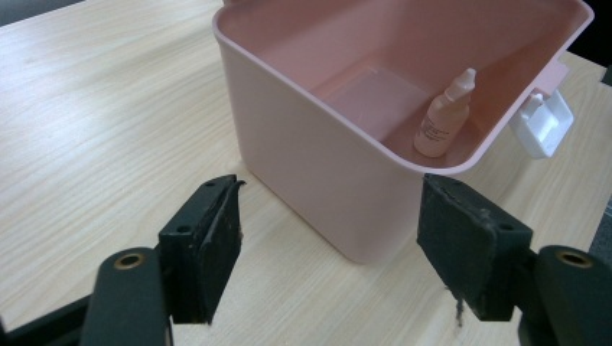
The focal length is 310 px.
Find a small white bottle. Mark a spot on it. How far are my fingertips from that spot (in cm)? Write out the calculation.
Where the fingertips would meet: at (332, 193), depth ≈ 11.4 cm
Small white bottle: at (442, 123), depth ≈ 26.1 cm
Forward = object depth − fingertip depth = 26.1 − 11.4 = 14.7 cm
Right of the fingertips ≈ 10.4 cm
Down from the fingertips ≈ -4.9 cm
Total distance = √(forward² + right² + down²) = √(14.7² + 10.4² + (-4.9)²) = 18.7 cm
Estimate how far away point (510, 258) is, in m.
0.068
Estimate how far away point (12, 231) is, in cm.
22.5
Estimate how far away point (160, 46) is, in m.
0.363
